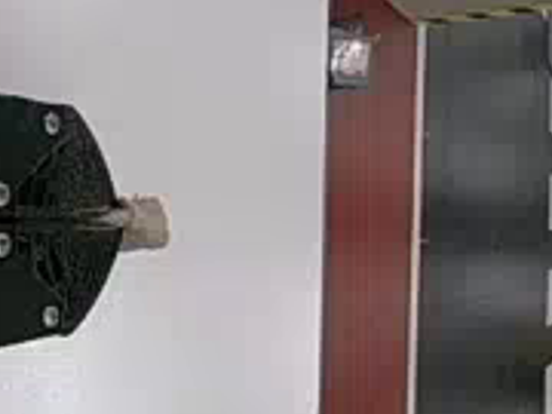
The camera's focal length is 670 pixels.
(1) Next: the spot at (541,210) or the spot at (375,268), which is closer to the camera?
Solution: The spot at (375,268)
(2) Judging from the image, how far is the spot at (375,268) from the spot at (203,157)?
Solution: 2.40 m
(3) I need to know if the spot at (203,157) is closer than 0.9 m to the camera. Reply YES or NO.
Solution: YES
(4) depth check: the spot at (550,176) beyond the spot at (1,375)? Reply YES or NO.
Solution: YES
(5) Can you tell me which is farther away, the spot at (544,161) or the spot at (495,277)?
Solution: The spot at (544,161)
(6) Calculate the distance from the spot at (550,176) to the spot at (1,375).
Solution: 6.70 m
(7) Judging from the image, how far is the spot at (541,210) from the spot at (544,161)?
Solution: 0.48 m
